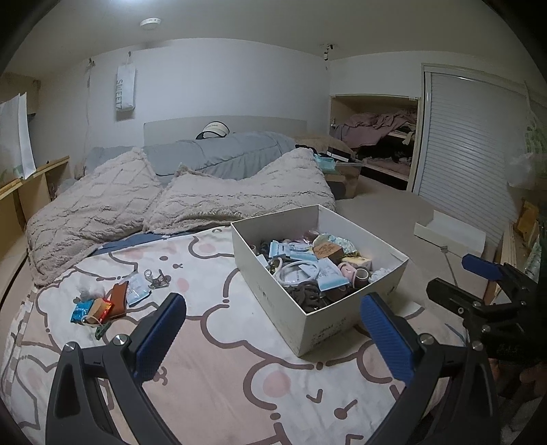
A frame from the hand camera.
### Between the green clip at (103, 330) and the fluffy beige blanket at (103, 205), which is nearer the lens?
green clip

### At what distance from the camera does the metal hair clip at (160, 280) appear (cm)? Number only.
43.8

### Need depth of the orange-brown pouch at (118, 298) from the camera. Report lengths in cm. Number only.
36.3

### Where along the depth axis is the grey duvet at (222, 151), counting from the camera (cm)? Number only.
97.4

### What distance is there between the orange-brown pouch at (118, 298) and the open closet at (376, 137) (cm)? Number only.
153.0

### Depth-wise, the open closet at (376, 137) or the pale sachet at (137, 289): which comes first?
pale sachet

### For this image, determine the depth of the white cardboard box at (328, 329). Report lengths in cm. Number only.
29.9

### Tell me the distance from the viewpoint to the spot at pixel (147, 141). Report lengths in cm. Number only.
102.6

